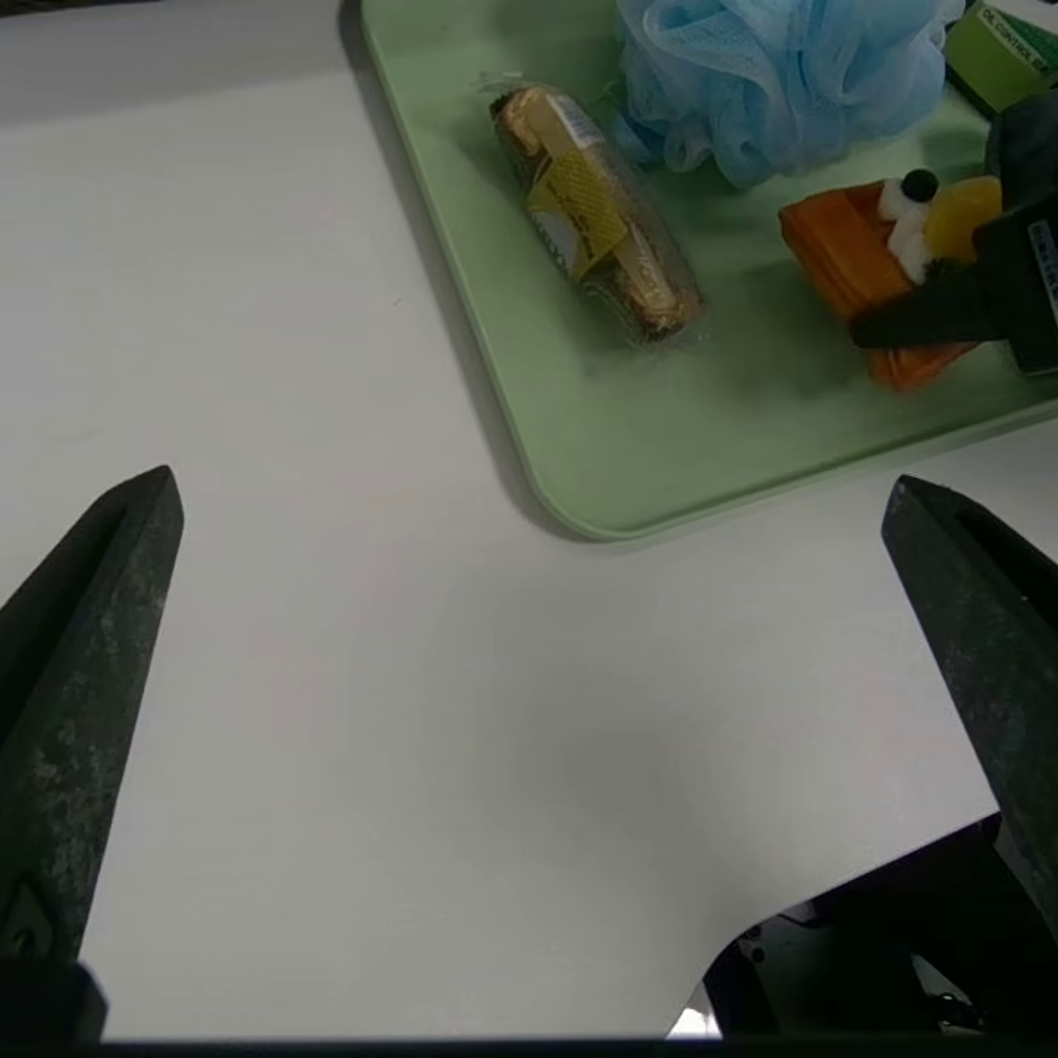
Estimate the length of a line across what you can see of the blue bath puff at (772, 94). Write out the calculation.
Physical span ≈ 12.3 cm
Edge pixels: (623, 94), (942, 94)
Apparent span = 942 - 623 = 319 px
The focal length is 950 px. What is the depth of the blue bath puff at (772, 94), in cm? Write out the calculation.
Depth = focal length * physical span / apparent span = 950 * 12.3 / 319 = 36.6 cm
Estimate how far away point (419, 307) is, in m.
0.37
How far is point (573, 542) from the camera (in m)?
0.36
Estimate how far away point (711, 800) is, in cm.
34.0
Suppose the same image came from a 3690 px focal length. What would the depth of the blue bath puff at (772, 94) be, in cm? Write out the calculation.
Depth = focal length * physical span / apparent span = 3690 * 12.3 / 319 = 142.3 cm
